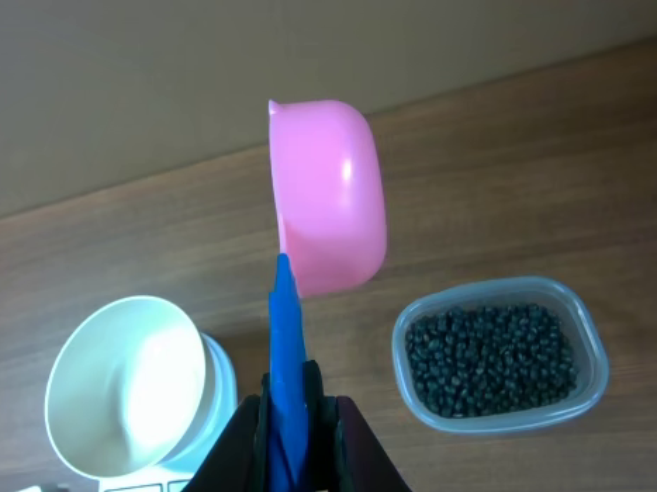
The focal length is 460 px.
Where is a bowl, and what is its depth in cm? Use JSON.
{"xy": [124, 387], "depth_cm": 48.6}
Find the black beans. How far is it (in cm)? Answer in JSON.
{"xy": [491, 357], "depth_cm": 39.4}
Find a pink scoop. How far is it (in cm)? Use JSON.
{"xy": [332, 190], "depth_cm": 13.6}
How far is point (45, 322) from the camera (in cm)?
60.5
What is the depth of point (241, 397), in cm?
48.9
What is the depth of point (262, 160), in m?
0.624
